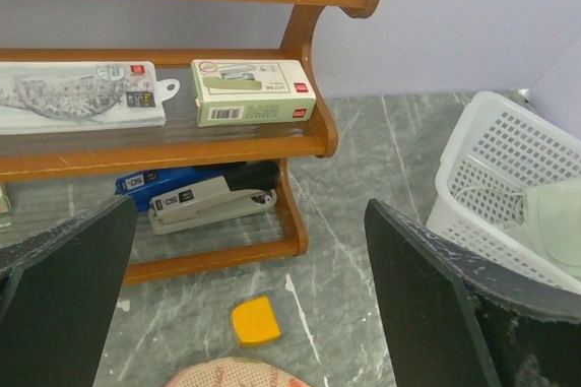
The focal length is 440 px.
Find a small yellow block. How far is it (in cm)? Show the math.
Pixel: (254, 321)
Opposite edges: (247, 302), (261, 343)
Size in the image = sqrt((261 - 247)^2 + (343 - 302)^2) = 43 px
True size ≈ 4.2 cm
Depth = focal length * true size / size in the image = 440 * 4.2 / 43 = 43.0 cm
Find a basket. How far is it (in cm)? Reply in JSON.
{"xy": [511, 152], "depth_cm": 66.9}
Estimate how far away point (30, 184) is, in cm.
49.0
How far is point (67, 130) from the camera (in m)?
0.361
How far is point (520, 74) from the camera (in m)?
0.842
